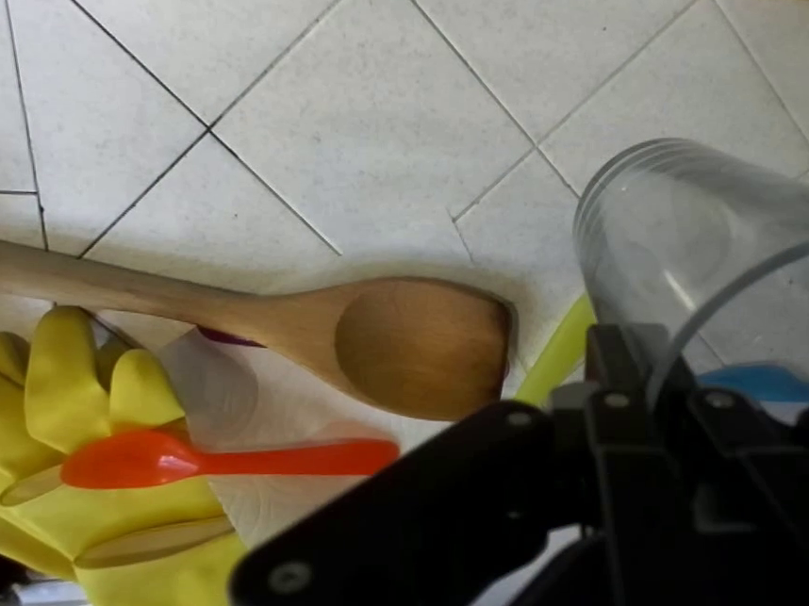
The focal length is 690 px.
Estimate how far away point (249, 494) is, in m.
0.341
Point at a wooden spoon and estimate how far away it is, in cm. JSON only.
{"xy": [419, 347], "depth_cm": 34.6}
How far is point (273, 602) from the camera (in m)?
0.081
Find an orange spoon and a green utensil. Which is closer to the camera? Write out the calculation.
Orange spoon: pixel (231, 462), depth ≈ 33.3 cm
Green utensil: pixel (560, 353), depth ≈ 37.4 cm
Compare the depths: 33.3 < 37.4
Answer: orange spoon
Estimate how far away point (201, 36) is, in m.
0.303
